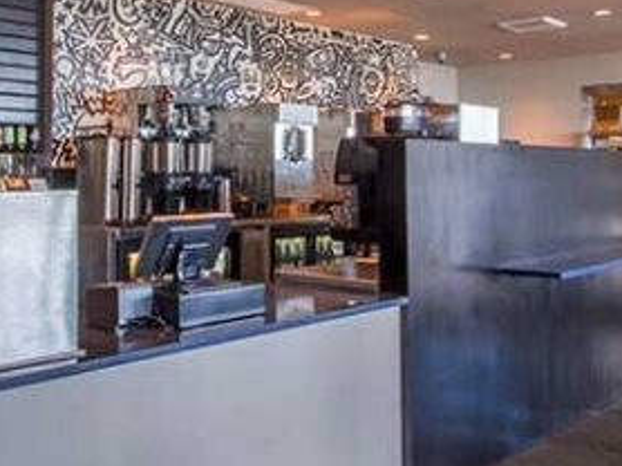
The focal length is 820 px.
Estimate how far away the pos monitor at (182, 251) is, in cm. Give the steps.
Edge pixels: (133, 275), (232, 214)
Real span ≈ 43.2 cm
Apparent span = √((232 - 133)² + (275 - 214)²) = 116 px
Distance = focal length · real span / apparent span = 820 · 43.2 / 116 = 305.4 cm
